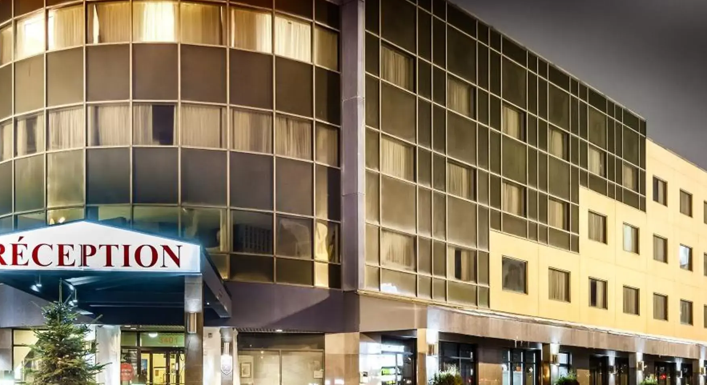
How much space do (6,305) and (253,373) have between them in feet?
26.8

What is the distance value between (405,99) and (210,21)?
8.00m

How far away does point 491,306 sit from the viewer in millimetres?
43127

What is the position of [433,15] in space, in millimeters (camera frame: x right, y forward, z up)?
(3013, 40531, 6648)

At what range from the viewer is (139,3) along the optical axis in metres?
34.2

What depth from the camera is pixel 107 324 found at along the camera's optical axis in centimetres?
3409

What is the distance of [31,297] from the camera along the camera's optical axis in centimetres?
3427

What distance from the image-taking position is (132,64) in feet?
112

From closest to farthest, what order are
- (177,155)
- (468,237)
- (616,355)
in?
(177,155) < (468,237) < (616,355)

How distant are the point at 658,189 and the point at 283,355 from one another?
103 ft

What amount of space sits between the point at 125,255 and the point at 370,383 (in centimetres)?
1453

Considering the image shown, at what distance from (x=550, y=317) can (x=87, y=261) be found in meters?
29.3

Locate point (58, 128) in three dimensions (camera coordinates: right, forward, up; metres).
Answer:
(-9.40, 34.72, 2.05)

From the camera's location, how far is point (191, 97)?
1341 inches

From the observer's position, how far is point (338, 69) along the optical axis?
36.8 meters

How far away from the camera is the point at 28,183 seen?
35.1 meters

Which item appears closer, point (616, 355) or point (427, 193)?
point (427, 193)

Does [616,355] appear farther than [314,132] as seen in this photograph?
Yes

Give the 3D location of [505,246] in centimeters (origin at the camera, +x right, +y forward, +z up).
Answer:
(624, 4445, -222)

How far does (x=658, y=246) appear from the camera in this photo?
59447 mm

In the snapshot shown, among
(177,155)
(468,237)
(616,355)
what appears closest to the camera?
(177,155)

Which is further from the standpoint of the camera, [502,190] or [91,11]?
[502,190]

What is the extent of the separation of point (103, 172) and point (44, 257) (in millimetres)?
11701
